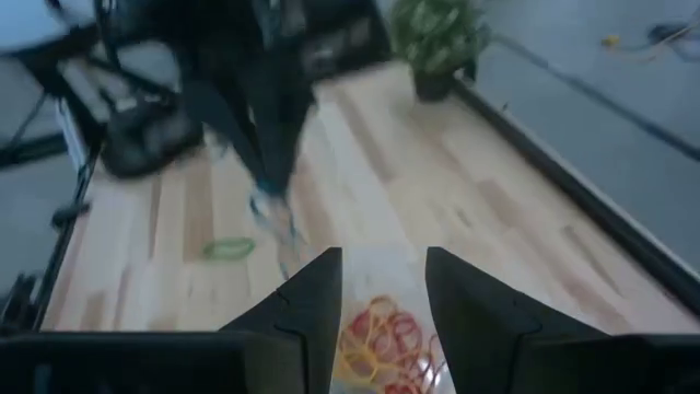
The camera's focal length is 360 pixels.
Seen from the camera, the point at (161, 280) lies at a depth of 48.7 cm.
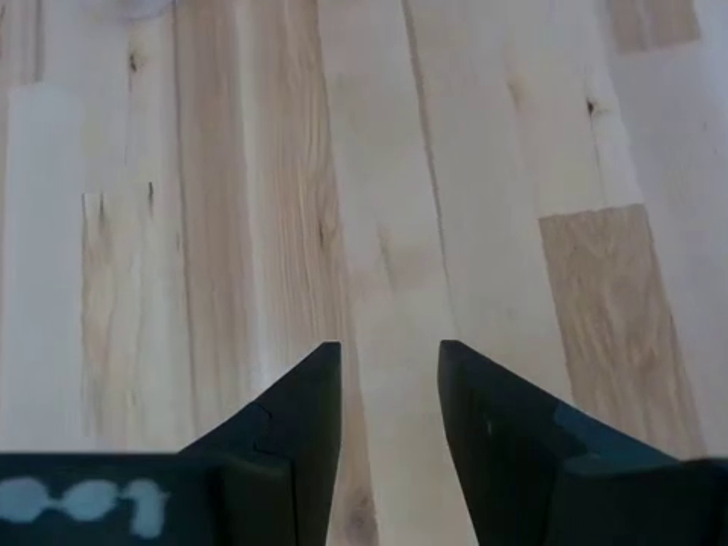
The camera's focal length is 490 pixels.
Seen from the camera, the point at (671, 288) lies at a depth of 21.2 cm.
